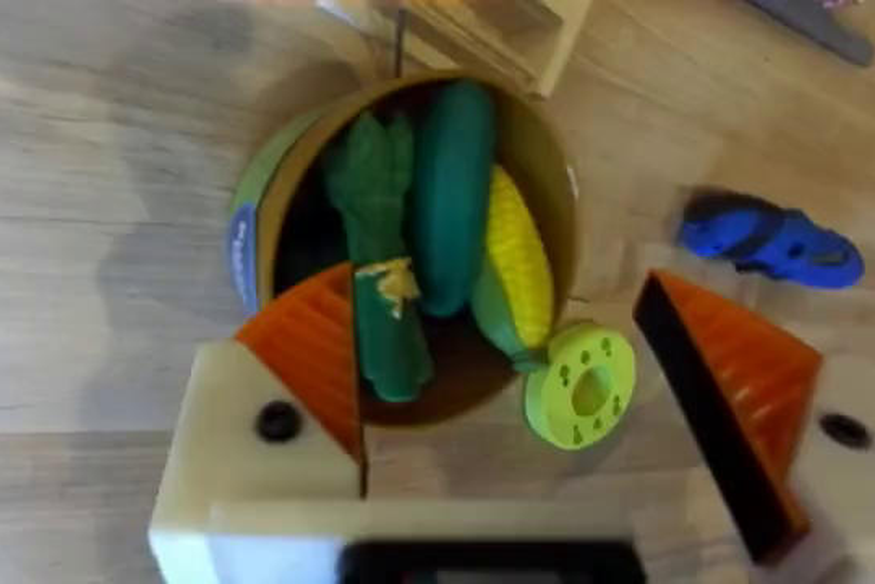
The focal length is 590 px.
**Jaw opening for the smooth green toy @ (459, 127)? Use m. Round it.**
~0.03 m

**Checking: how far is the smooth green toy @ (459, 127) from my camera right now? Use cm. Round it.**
~20 cm

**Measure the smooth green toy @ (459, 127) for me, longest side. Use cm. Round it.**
~9 cm

